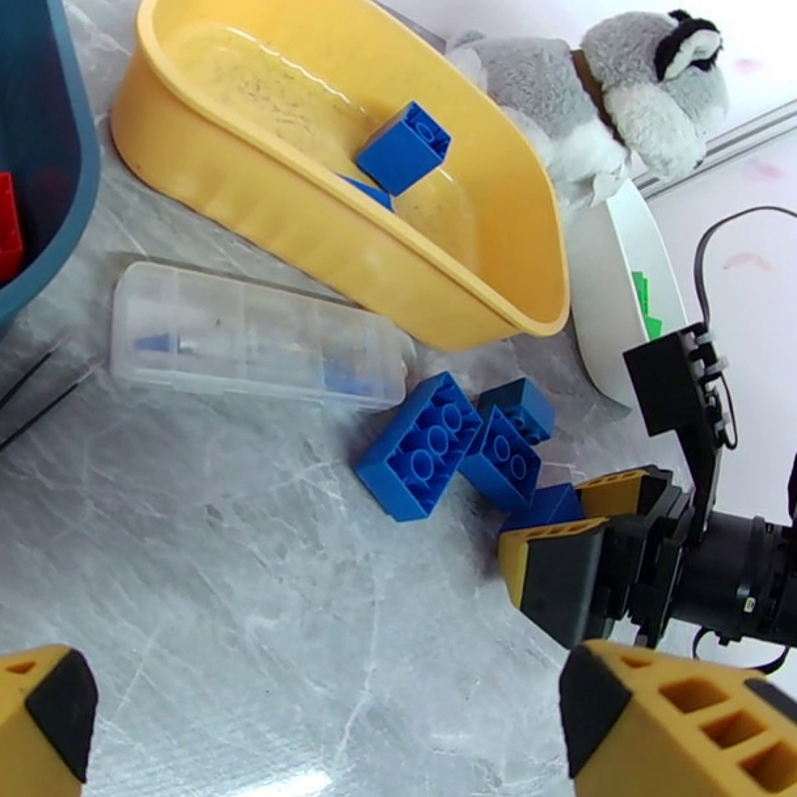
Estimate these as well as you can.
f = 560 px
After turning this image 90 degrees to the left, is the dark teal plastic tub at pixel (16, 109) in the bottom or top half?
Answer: bottom
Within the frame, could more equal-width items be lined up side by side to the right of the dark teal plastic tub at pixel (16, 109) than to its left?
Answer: yes
